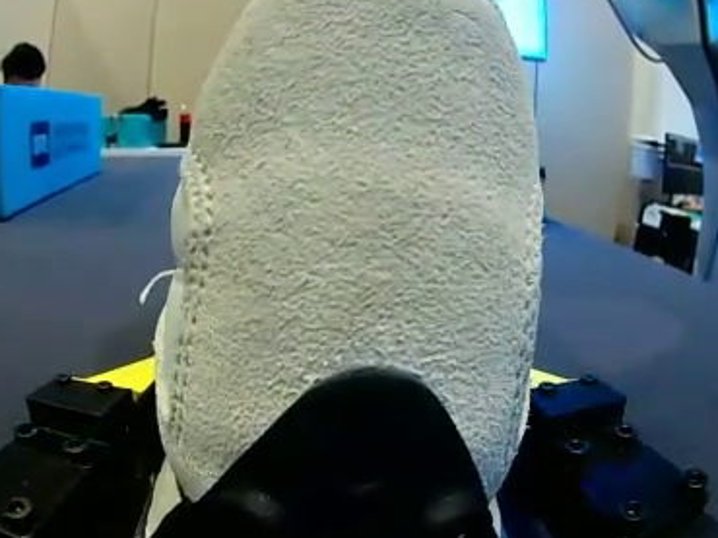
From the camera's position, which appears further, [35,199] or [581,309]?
[35,199]

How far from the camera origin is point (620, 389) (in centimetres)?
15.7

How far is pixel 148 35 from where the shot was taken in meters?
1.962

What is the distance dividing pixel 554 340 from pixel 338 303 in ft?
0.600

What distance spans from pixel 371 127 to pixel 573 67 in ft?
9.181

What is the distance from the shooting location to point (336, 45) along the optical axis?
5.6 cm

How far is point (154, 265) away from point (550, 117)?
8.456 feet

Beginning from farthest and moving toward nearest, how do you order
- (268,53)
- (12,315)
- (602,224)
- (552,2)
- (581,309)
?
(602,224), (552,2), (581,309), (12,315), (268,53)

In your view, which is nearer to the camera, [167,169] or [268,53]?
[268,53]

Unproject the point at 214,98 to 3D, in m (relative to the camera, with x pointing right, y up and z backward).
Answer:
(-0.023, 0.027, -0.059)

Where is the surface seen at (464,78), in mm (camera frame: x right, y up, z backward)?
(18, 30, -59)

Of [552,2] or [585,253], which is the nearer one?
[585,253]

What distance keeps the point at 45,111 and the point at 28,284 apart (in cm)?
32.0

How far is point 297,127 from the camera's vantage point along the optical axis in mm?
58

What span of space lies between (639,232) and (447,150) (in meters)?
2.742

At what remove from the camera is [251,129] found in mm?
58

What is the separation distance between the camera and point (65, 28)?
6.078 ft

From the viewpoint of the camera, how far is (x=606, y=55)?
2.133 meters

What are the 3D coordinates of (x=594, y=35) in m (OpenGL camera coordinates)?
(1.626, 1.458, -2.082)

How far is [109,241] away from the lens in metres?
0.293

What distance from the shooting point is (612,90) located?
2218 millimetres

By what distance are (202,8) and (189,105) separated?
0.603 meters

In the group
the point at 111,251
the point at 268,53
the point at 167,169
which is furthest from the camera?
the point at 167,169
